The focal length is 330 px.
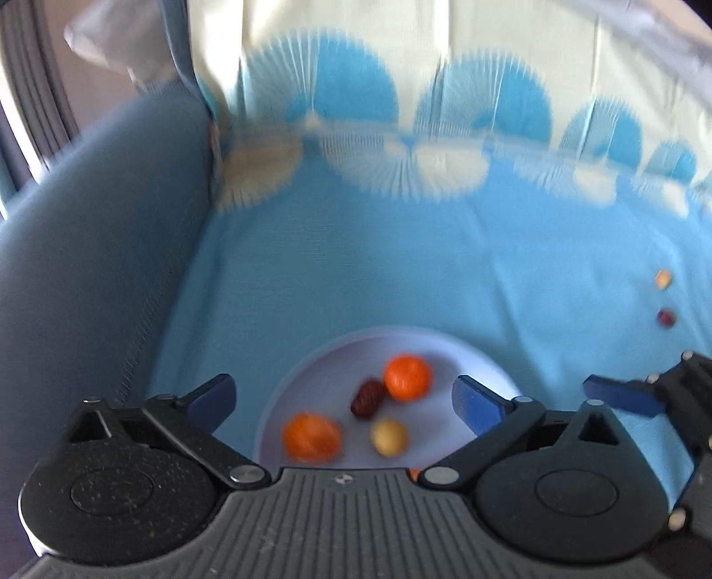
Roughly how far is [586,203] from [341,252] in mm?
401

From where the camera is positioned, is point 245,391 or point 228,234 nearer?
point 245,391

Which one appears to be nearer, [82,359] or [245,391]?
[82,359]

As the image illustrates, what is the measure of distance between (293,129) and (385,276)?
288mm

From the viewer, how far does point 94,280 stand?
0.197 metres

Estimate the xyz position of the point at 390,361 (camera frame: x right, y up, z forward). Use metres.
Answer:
(0.033, -0.048, 0.245)

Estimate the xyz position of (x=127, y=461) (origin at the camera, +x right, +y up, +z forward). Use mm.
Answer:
(-49, -36, 55)

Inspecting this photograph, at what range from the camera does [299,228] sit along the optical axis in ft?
1.222

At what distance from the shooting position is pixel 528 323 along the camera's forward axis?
11.21 inches

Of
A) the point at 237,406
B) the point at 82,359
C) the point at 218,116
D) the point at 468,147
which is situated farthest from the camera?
the point at 468,147

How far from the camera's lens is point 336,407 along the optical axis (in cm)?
23.2

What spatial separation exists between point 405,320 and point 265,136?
0.349 meters

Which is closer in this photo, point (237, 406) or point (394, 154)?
point (237, 406)

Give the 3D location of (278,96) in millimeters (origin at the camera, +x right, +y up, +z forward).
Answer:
(-100, 294, 414)

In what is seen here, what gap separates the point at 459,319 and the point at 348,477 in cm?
25.5

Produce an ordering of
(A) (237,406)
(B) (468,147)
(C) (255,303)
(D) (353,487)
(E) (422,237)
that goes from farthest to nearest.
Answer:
(B) (468,147) → (E) (422,237) → (C) (255,303) → (A) (237,406) → (D) (353,487)

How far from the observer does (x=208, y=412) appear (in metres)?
0.107

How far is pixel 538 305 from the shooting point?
0.974 feet

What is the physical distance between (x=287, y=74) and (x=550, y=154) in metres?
0.474

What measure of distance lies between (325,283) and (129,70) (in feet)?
1.660

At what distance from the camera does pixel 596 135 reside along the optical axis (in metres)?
0.455

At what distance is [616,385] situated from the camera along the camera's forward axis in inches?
5.38

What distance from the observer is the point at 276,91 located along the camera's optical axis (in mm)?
408
